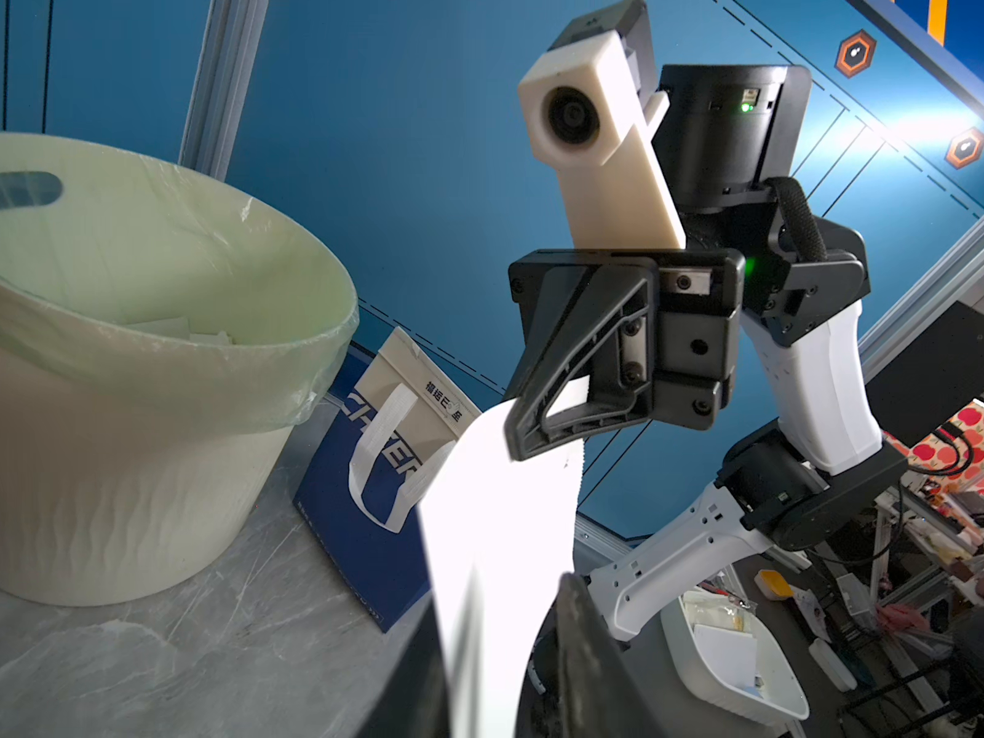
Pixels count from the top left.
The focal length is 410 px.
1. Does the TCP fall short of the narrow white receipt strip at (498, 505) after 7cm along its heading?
no
